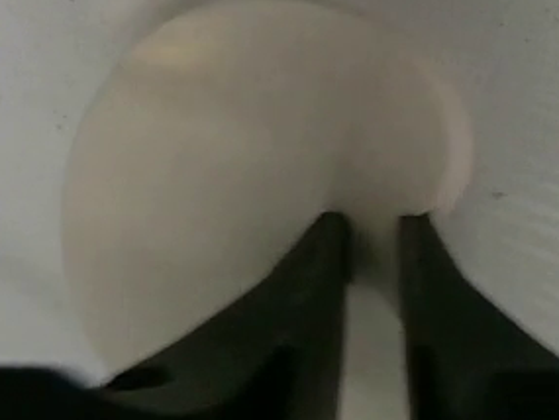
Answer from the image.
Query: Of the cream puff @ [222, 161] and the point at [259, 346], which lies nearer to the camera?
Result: The point at [259, 346]
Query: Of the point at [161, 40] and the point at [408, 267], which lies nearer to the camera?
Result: The point at [408, 267]
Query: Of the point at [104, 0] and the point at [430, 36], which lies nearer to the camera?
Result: The point at [430, 36]
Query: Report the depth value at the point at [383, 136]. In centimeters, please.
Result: 15.0 cm
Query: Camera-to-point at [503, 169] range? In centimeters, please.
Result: 14.5 cm
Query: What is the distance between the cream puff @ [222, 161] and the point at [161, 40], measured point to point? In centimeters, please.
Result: 2.8 cm
